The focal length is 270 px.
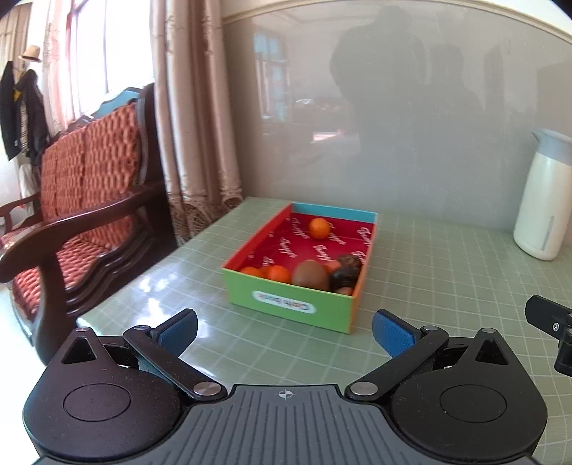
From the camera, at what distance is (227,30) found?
0.554m

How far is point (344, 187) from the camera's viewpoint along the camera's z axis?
647mm

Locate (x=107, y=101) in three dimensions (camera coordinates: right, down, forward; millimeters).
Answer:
(-718, -591, 781)

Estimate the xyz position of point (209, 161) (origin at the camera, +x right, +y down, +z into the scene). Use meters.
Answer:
(-0.206, -0.234, 0.677)

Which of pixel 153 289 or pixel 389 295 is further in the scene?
pixel 153 289

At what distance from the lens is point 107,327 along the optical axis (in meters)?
0.305

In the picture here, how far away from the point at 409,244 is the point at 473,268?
134mm

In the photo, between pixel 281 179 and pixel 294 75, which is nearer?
pixel 294 75

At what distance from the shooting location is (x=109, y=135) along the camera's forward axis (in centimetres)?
73.9

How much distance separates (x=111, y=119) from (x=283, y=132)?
25.22 inches

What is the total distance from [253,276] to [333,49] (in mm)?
547

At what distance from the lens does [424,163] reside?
0.529 meters

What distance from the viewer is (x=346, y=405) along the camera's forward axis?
54mm

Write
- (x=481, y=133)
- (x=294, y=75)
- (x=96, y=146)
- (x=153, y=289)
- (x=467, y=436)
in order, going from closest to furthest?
1. (x=467, y=436)
2. (x=153, y=289)
3. (x=481, y=133)
4. (x=294, y=75)
5. (x=96, y=146)

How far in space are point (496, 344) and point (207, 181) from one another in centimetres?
71.7

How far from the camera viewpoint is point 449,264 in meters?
0.396

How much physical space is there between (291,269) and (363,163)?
0.347 m

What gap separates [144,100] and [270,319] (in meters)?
0.730

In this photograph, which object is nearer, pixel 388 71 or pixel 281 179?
pixel 388 71

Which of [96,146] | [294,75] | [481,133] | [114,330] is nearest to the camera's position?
[114,330]

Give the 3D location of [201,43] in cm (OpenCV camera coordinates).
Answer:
(-21.7, -52.7, 51.5)

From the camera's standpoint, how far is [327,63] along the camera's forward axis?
51.2cm

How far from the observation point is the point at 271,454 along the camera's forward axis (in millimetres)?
40
